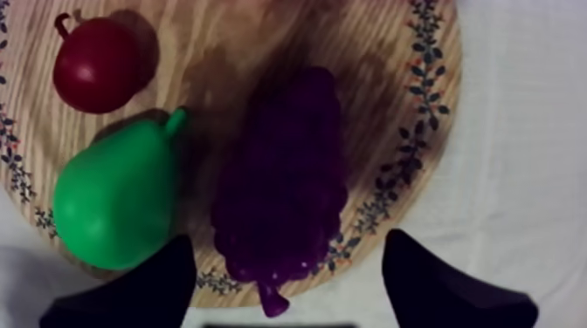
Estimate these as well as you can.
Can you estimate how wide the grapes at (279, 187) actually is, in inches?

Roughly 2.3 in.

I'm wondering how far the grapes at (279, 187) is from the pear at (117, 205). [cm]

Roughly 7.3 cm.

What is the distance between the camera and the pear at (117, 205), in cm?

Roughly 13.2 cm.

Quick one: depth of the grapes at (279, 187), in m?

Roughly 0.148 m.

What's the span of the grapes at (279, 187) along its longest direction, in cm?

Roughly 10.2 cm.

